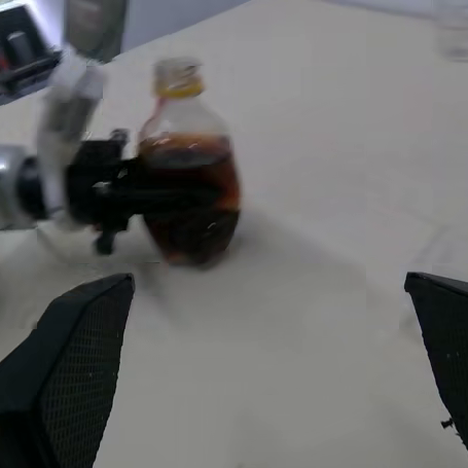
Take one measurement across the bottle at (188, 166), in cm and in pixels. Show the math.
Actual size ≈ 15.3 cm
Endpoints: (181, 57), (196, 265)
Apparent size = sqrt((196 - 181)^2 + (265 - 57)^2) = 209 px
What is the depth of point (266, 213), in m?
0.368
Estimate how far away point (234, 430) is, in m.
0.235
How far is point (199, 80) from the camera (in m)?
0.266
